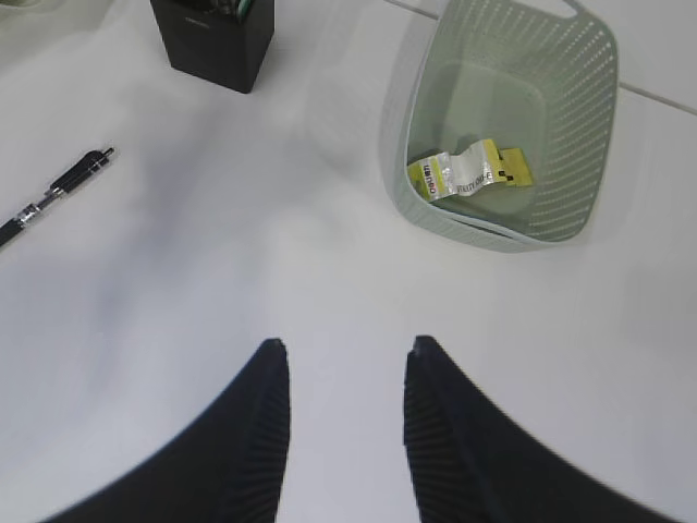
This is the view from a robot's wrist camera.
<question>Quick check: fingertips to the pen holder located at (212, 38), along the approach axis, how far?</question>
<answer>Roughly 0.343 metres ahead of the tips.</answer>
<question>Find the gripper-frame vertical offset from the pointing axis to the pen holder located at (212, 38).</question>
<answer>The gripper should go 0.044 metres up.</answer>
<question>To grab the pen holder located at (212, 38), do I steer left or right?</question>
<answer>That's left.</answer>
